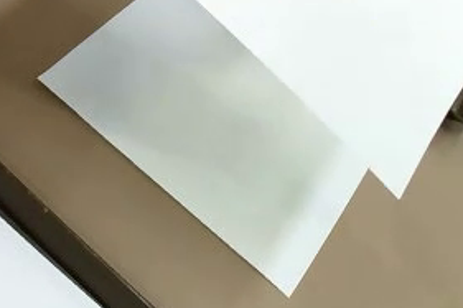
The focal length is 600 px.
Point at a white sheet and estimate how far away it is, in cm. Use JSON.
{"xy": [160, 81], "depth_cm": 54.8}
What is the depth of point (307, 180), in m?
0.567
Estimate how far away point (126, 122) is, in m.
0.520
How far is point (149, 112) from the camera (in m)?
0.531
